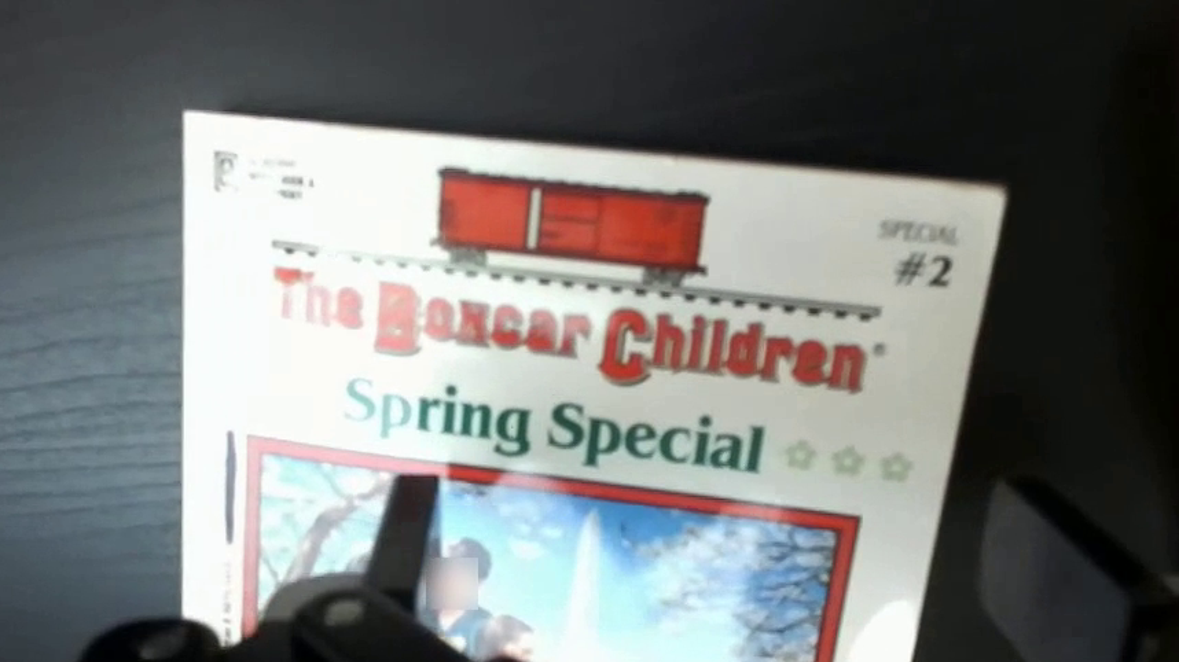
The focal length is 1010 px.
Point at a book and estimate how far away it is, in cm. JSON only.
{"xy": [642, 339], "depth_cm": 17.7}
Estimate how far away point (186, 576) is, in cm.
20.3
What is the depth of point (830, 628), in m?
0.187
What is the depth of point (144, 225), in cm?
18.7
